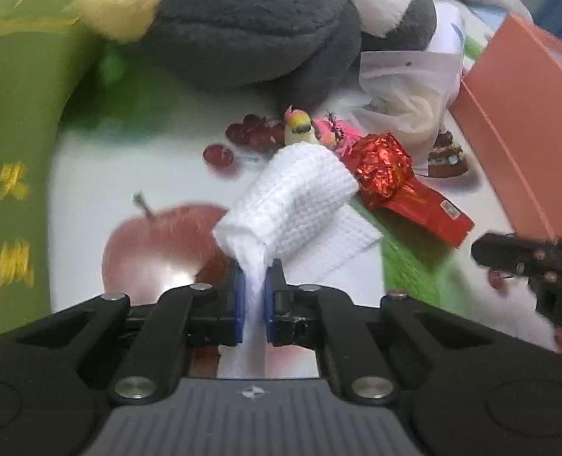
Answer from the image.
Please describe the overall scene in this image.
A black gripper holds a piece of white textured cloth above a light surface printed with fruit, including a red apple. A candy or similar item in a shiny red wrapper lies just beyond the cloth, near a small colourful object. Grey plush-looking material is visible at the top, with a green fabric on the left and a reddish object on the right.

How far apart, point to point, are the spot at column 290, row 298 and the white waffle cloth located at column 294, row 192 (millimetres)? A rough figure will do.
approximately 62 millimetres

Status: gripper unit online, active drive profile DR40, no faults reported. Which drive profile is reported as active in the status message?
Drive profile DR40.

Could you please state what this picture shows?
The picture shows a black robotic gripper grasping a white textured cloth over a fruit-patterned surface with a red-wrapped item and other objects nearby.

